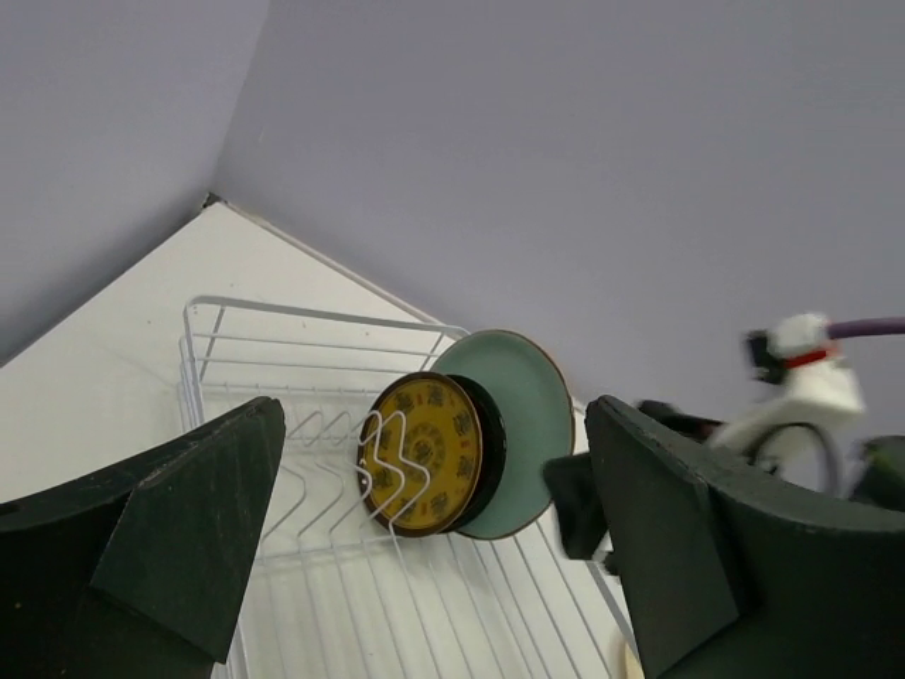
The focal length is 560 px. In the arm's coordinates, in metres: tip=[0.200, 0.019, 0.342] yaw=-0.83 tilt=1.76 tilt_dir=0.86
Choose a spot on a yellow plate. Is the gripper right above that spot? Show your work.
Yellow plate: at (426, 453)
Where the gripper would land: below the image
Gap right in the image: about 0.126 m
Gap up in the image: about 0.230 m
Image right, in the arm's axes = (cos(yaw), sin(yaw)) = (cos(-0.83), sin(-0.83)) = (0.675, -0.738)
Image up, in the arm's axes = (-sin(yaw), cos(yaw)) = (0.738, 0.675)
Move = gap right * image right + gap up * image up = 0.126 * (0.675, -0.738) + 0.230 * (0.738, 0.675) = (0.255, 0.062) m
Target = tip + move = (0.200, 0.019) + (0.255, 0.062) = (0.455, 0.081) m
Length of the move = sqrt(0.255^2 + 0.062^2) = 0.262 m
Lined up (within 0.02 m)? 0.262 >= 0.02, so no
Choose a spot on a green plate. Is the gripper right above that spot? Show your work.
Green plate: at (536, 403)
Where the gripper would land: below the image
Gap right in the image: about 0.188 m
Gap up in the image: about 0.249 m
Image right, in the arm's axes = (cos(yaw), sin(yaw)) = (cos(-0.83), sin(-0.83)) = (0.675, -0.738)
Image up, in the arm's axes = (-sin(yaw), cos(yaw)) = (0.738, 0.675)
Move = gap right * image right + gap up * image up = 0.188 * (0.675, -0.738) + 0.249 * (0.738, 0.675) = (0.311, 0.029) m
Target = tip + move = (0.200, 0.019) + (0.311, 0.029) = (0.511, 0.048) m
Length of the move = sqrt(0.311^2 + 0.029^2) = 0.312 m
Lined up (within 0.02 m)? 0.312 >= 0.02, so no
